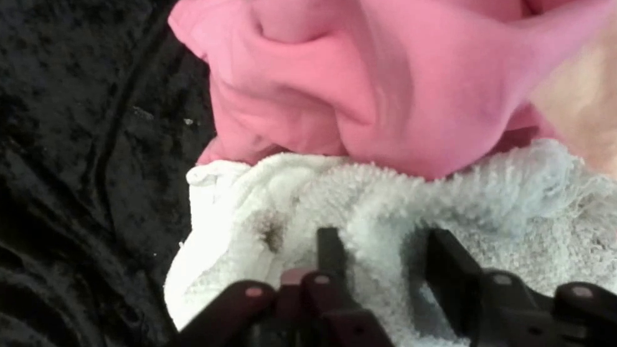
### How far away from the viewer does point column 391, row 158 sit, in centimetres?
15.5

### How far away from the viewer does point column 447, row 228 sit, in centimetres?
16.2

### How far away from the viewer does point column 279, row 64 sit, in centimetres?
16.9

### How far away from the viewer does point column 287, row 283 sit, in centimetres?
13.3

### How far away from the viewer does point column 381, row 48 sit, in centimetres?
13.1

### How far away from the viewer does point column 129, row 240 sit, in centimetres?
29.1

